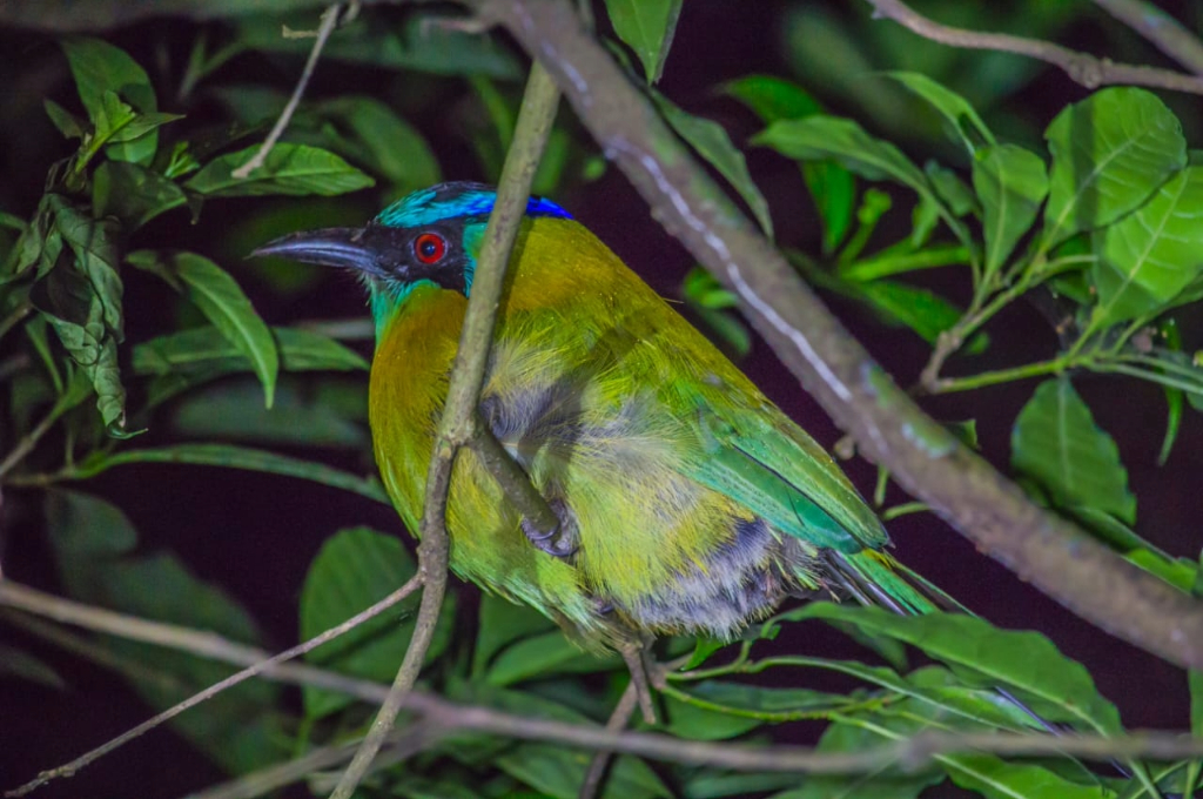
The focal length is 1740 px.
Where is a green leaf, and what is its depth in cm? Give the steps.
Location: (988, 657)
Edge pixels: (810, 604), (1117, 712)
Apparent span = √((1117 - 810)² + (712 - 604)²) = 325 px
Physical span ≈ 7.3 cm
Depth = focal length × physical span / apparent span = 1740 × 7.3 / 325 = 39.1 cm
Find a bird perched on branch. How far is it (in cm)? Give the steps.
Location: (597, 434)
Edge pixels: (313, 232), (919, 611)
Apparent span = √((919 - 313)² + (611 - 232)²) = 715 px
Physical span ≈ 19.1 cm
Depth = focal length × physical span / apparent span = 1740 × 19.1 / 715 = 46.5 cm
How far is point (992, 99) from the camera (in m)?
0.576
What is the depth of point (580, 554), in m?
0.456
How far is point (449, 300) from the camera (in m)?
0.481
